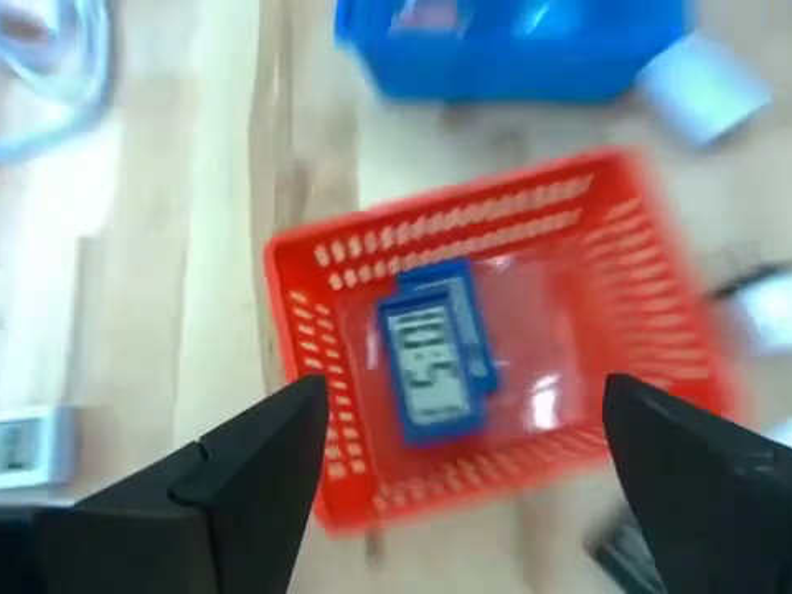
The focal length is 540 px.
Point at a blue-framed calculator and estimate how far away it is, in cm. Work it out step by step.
Pixel: (441, 405)
Edges: (416, 289), (448, 439)
Apparent size = sqrt((448 - 416)**2 + (439 - 289)**2) = 153 px
Real size ~ 6.3 cm
Depth = focal length * real size / apparent size = 540 * 6.3 / 153 = 22.2 cm
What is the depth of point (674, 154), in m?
0.271
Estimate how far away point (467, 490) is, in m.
0.179
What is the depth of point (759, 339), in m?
0.226
